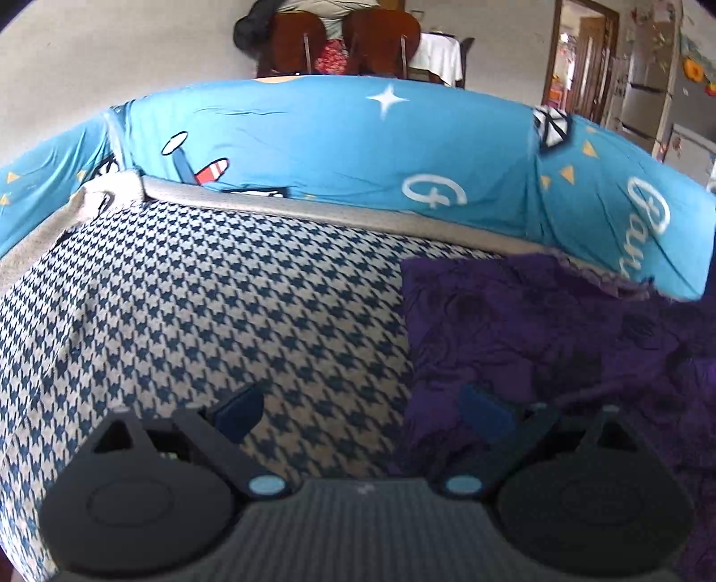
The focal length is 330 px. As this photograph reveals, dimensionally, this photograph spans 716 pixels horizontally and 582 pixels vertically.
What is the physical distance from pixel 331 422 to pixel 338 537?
181mm

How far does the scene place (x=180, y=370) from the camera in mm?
240

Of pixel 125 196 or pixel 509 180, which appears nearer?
pixel 509 180

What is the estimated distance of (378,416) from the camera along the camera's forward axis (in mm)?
226

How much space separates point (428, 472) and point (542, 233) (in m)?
0.320

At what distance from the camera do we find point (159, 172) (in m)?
0.468

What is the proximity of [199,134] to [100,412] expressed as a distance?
1.399ft

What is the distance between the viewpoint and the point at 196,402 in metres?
0.221

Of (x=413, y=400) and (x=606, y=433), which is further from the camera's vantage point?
(x=413, y=400)

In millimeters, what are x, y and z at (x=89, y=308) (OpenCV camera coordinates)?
(-299, 0, 269)

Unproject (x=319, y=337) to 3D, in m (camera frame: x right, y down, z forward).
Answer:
(-0.038, 0.024, 0.274)

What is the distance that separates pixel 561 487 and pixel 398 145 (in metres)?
0.396

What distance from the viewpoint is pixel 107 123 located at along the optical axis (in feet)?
1.315

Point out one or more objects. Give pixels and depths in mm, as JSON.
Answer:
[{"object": "dark purple garment", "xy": [560, 340], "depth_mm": 237}, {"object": "houndstooth sofa seat", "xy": [202, 314], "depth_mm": 285}, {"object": "blue cartoon-print cover", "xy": [358, 143], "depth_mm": 383}]

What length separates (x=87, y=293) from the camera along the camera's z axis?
11.03 inches

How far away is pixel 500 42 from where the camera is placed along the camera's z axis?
8.682ft

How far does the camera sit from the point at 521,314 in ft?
0.863

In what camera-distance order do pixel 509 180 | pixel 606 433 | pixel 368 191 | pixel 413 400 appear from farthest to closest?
pixel 368 191 > pixel 509 180 > pixel 413 400 > pixel 606 433
